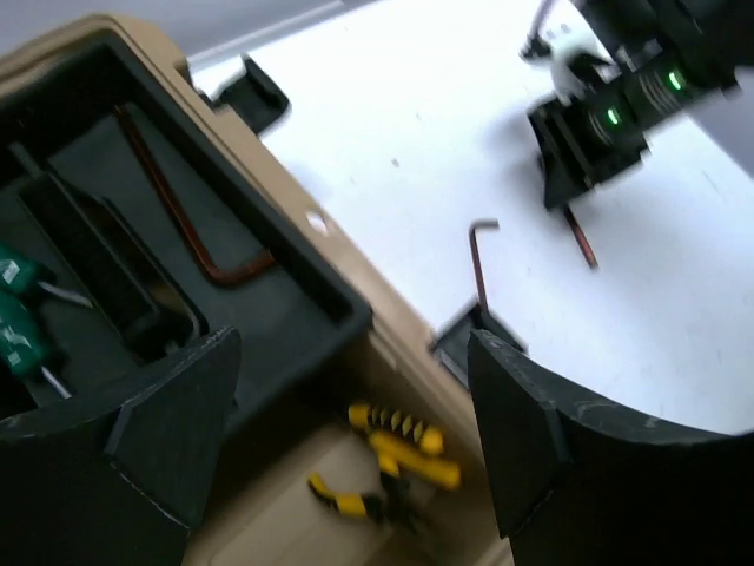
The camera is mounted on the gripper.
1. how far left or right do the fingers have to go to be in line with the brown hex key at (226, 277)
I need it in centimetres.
left 8.9
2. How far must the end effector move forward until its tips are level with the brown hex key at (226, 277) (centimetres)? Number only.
11.7
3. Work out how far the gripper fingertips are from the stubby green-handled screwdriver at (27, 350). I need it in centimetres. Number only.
23.1
